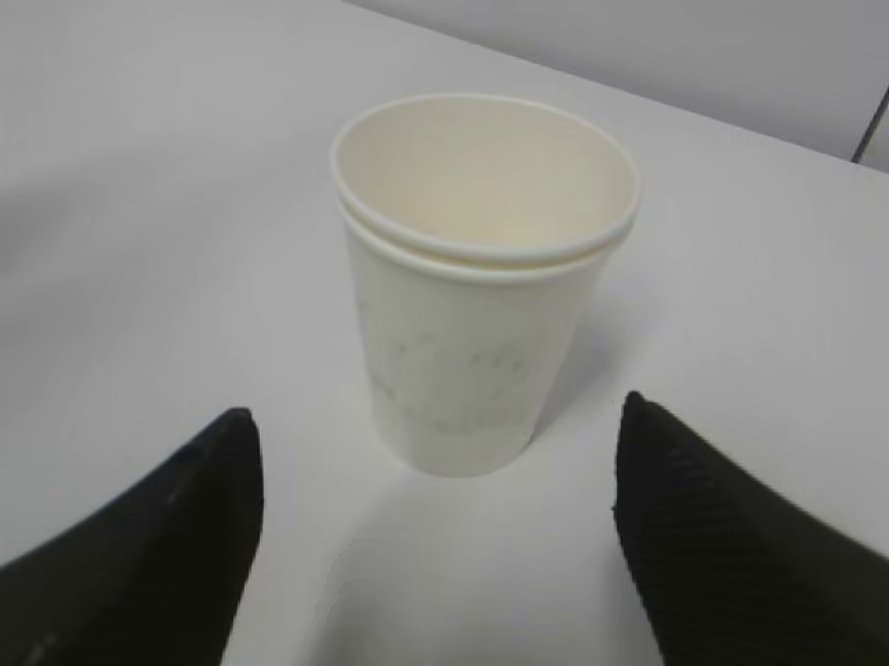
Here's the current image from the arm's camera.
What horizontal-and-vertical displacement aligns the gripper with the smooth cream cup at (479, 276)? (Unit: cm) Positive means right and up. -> +0.9, +2.0
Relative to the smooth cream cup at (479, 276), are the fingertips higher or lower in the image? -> lower
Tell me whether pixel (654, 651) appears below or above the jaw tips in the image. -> below
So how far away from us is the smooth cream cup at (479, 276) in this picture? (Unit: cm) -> 14.4
